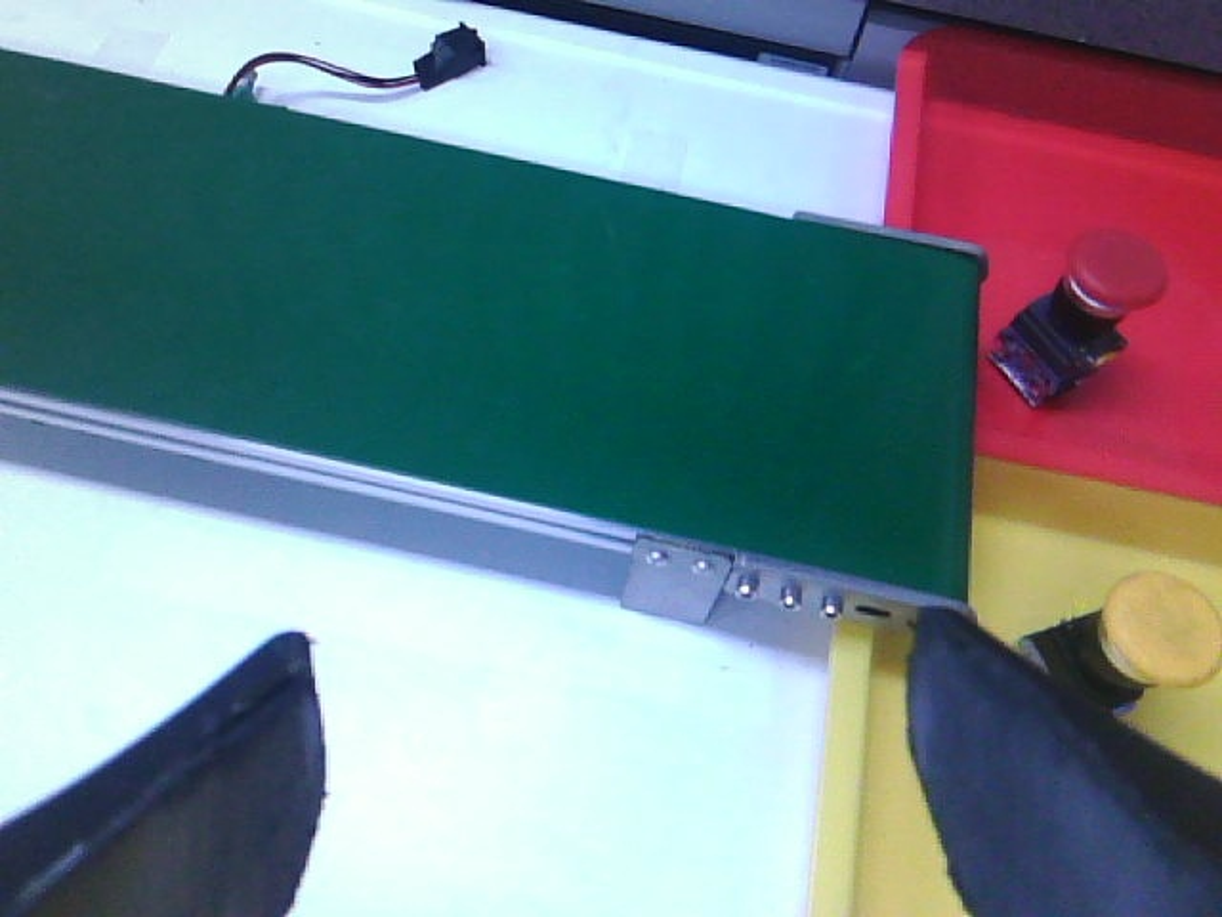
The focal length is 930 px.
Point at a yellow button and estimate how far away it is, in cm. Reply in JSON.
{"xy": [1159, 635], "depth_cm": 29.6}
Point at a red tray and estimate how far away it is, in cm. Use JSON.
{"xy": [1028, 144], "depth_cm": 49.5}
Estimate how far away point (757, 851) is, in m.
0.329
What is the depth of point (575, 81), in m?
0.499
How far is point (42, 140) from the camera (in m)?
0.367
